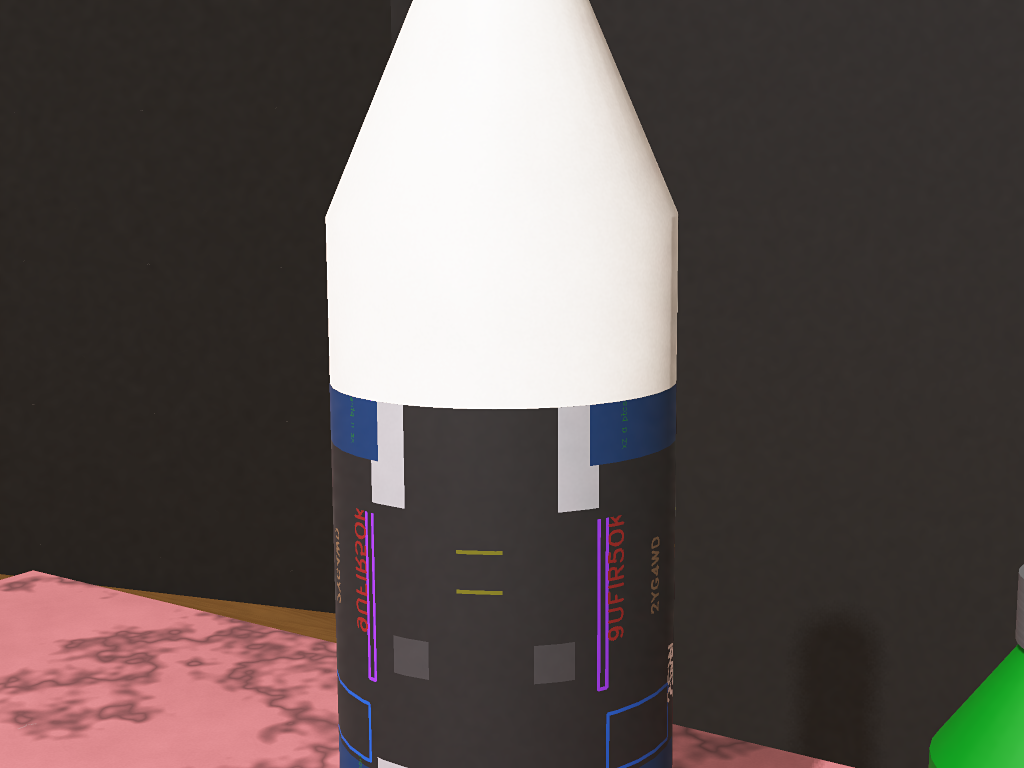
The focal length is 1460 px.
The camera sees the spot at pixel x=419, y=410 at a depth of 29 centimetres.
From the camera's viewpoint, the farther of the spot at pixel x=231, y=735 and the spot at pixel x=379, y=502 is the spot at pixel x=231, y=735.
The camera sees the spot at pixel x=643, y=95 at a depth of 82 centimetres.
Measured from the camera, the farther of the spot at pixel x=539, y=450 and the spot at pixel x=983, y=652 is the spot at pixel x=983, y=652.
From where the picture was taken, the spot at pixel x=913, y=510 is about 77 centimetres away.
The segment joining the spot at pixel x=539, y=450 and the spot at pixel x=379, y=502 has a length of 4 centimetres.
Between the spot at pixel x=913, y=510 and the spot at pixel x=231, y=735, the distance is 41 centimetres.
